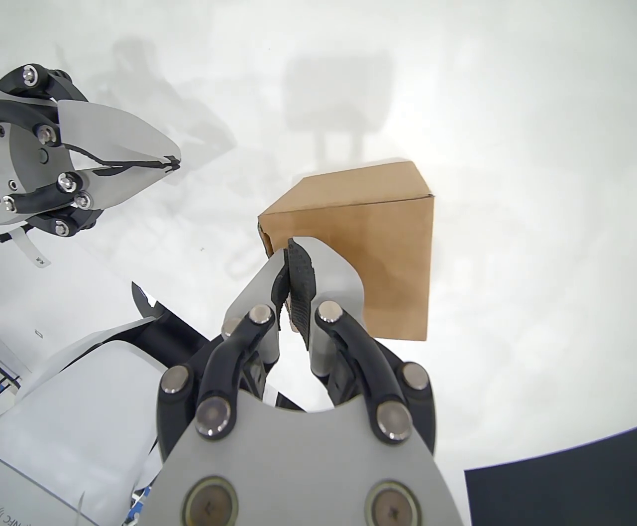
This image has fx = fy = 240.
- what depth is the spot at (200, 363) at
Answer in a sentence.
- The depth of the spot at (200, 363) is 7.5 centimeters.
- what depth is the spot at (403, 300) at
Answer in a sentence.
- The depth of the spot at (403, 300) is 11.6 centimeters.
- what depth is the spot at (267, 320) at
Answer in a sentence.
- The depth of the spot at (267, 320) is 8.1 centimeters.
- what depth is the spot at (437, 497) at
Answer in a sentence.
- The depth of the spot at (437, 497) is 4.8 centimeters.
- what depth is the spot at (83, 292) at
Answer in a sentence.
- The depth of the spot at (83, 292) is 151.8 centimeters.
- what depth is the spot at (208, 186) at
Answer in a sentence.
- The depth of the spot at (208, 186) is 21.6 centimeters.
- Distance of the spot at (384, 276) from the lens? Answer in a sentence.
- Measured from the camera, the spot at (384, 276) is 11.3 centimeters away.
- The spot at (384, 276) to the spot at (403, 300), how far? Answer in a sentence.
- In the real scene, the spot at (384, 276) and the spot at (403, 300) are separated by 1.7 centimeters, point to point.
